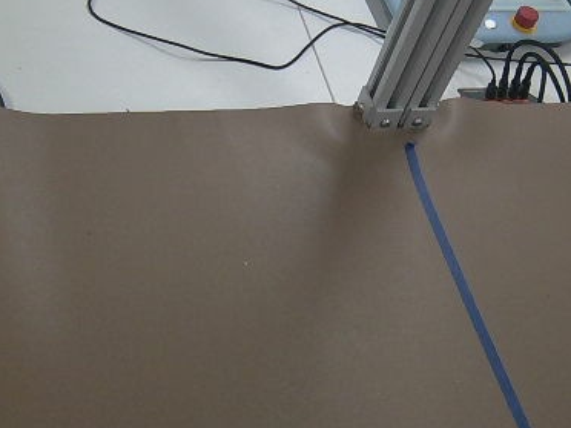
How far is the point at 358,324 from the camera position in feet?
1.716

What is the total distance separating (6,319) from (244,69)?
43.7 centimetres

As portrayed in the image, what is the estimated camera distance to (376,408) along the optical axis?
487 mm

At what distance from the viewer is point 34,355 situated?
0.461 metres

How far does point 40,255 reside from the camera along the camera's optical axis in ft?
1.653

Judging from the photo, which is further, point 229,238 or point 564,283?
point 564,283

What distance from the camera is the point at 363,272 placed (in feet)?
1.811

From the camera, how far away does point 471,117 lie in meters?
0.684

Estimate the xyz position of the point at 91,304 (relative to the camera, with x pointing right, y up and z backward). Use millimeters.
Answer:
(-132, -62, -490)

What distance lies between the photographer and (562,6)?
977 millimetres

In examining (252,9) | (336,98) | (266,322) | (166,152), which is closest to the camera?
(266,322)

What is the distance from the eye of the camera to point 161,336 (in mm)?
486

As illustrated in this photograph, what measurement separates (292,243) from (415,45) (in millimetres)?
186

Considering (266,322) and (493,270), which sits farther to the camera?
(493,270)

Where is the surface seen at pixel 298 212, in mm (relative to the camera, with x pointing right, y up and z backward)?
(11, 1, -573)

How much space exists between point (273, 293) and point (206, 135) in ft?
0.511

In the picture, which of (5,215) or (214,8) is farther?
(214,8)

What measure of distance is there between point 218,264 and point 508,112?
34.9 centimetres

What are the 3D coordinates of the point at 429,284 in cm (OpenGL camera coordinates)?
(11.4, -5.6, -55.9)

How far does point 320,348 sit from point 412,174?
198 millimetres

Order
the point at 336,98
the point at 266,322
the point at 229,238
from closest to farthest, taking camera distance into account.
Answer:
the point at 266,322
the point at 229,238
the point at 336,98

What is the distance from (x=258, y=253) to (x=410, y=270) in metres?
0.123

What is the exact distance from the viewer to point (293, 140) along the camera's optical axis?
2.025 feet
